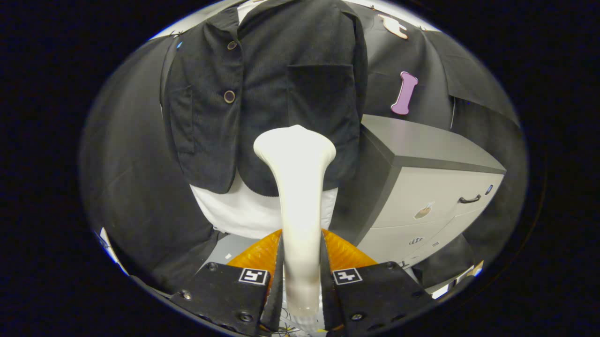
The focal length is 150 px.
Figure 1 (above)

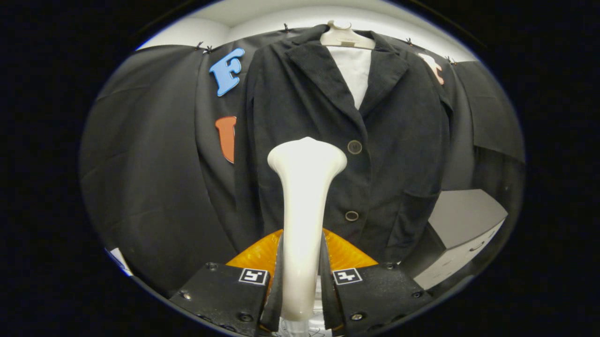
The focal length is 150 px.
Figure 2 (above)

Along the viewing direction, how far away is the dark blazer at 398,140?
20.5 cm
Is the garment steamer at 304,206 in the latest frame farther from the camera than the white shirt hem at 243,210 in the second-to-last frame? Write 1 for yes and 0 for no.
0
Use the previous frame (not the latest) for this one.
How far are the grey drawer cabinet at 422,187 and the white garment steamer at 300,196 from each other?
18.7 cm
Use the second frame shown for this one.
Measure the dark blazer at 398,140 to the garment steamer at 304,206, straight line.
19.5 cm
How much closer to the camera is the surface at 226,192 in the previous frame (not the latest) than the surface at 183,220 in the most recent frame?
33.0 cm
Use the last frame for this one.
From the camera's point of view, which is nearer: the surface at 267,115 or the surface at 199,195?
The surface at 267,115
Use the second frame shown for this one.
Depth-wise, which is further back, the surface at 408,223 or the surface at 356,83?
The surface at 408,223
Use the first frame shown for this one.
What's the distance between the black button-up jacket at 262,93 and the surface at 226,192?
21.4 cm
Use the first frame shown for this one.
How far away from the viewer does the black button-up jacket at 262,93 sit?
19.0 cm
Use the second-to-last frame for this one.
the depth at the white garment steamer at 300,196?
12.4 cm
